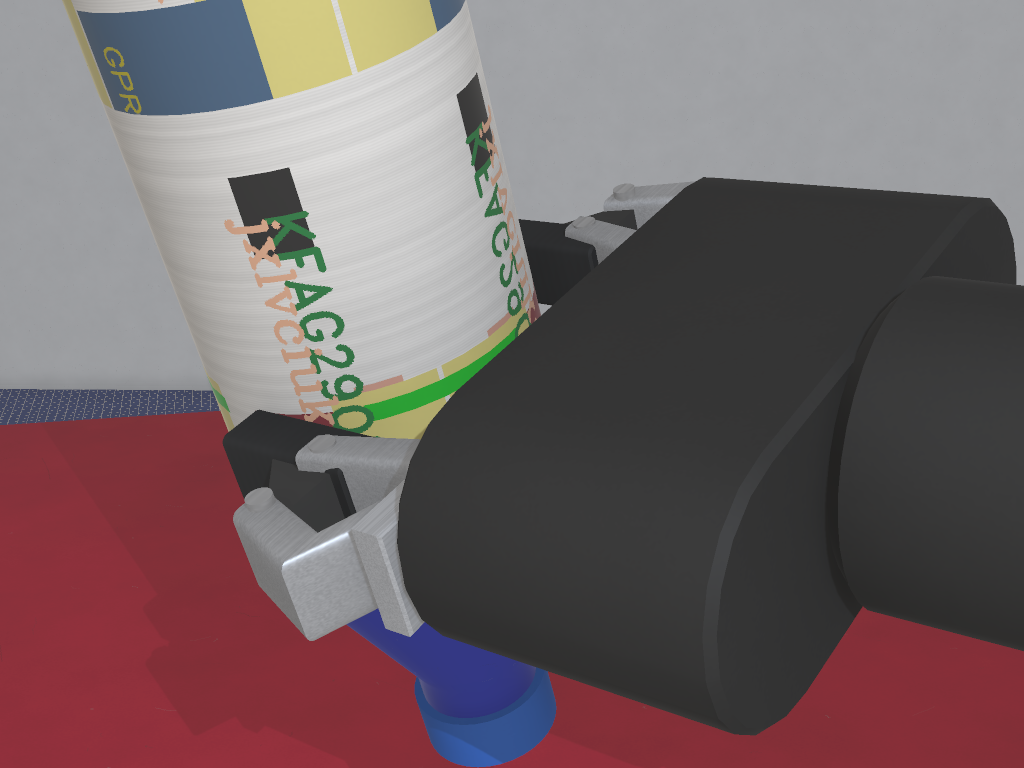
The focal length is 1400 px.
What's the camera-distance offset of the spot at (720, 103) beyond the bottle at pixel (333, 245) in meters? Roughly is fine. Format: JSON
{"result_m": 2.8}
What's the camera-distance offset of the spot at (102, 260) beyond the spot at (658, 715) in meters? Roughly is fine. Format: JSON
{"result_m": 2.6}
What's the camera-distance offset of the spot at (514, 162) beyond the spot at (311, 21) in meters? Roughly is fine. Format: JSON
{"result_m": 2.8}
